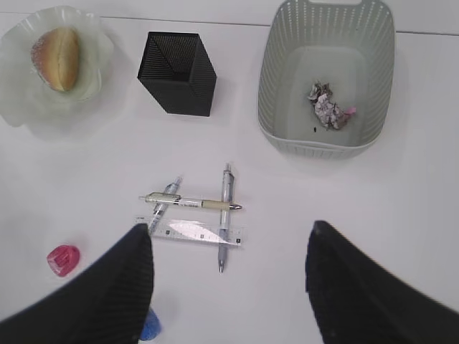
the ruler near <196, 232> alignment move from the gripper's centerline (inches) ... left 1.5, then down 8.8
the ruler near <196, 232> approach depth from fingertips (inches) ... 12.0
